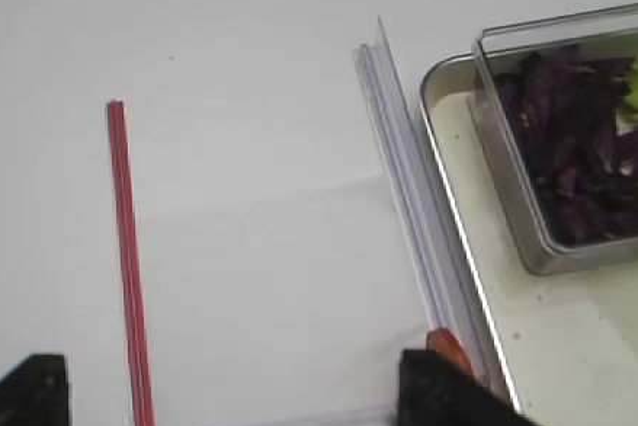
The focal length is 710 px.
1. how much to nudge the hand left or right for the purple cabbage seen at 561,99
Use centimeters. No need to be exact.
right: 19 centimeters
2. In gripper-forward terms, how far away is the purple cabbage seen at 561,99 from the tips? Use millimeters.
about 305 millimeters
